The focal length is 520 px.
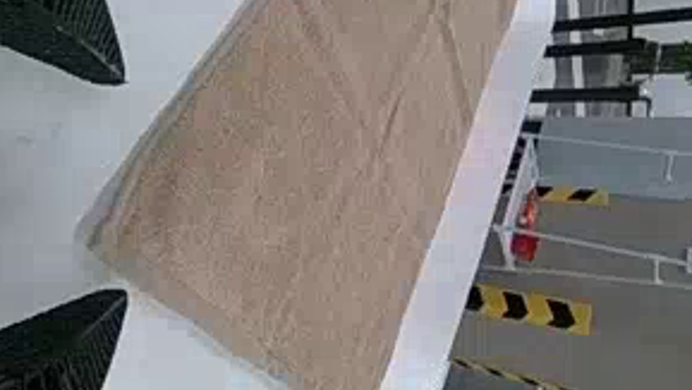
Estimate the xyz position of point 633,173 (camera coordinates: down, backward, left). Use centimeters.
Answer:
(-10.2, -250.7, -134.8)

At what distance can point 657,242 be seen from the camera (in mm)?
2253

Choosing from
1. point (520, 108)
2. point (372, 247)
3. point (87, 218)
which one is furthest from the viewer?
point (520, 108)

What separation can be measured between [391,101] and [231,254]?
8.63 inches

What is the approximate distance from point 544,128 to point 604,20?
2.845ft

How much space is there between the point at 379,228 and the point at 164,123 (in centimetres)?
23.4

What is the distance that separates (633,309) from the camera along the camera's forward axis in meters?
2.097

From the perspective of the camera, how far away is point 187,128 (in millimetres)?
281

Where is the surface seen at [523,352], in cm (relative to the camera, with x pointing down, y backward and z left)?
(76.0, -255.7, -84.7)

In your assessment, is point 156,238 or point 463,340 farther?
point 463,340

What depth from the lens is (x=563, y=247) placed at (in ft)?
7.818

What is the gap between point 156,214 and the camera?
26.6 cm

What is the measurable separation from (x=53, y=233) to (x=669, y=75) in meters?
11.063

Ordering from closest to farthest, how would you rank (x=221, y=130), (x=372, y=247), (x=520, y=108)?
1. (x=221, y=130)
2. (x=372, y=247)
3. (x=520, y=108)

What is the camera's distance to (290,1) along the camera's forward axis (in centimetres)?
34.2

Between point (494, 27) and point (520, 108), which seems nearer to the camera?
point (494, 27)

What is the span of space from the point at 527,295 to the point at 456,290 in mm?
1786

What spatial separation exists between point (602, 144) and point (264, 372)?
8.363ft

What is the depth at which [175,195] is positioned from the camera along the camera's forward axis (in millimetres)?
276

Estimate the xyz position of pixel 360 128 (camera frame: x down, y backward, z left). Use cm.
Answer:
(-5.4, -42.1, -1.1)

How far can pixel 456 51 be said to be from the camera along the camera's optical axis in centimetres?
58.2

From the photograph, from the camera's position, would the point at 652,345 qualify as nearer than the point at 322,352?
No

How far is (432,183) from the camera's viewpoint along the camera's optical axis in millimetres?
554
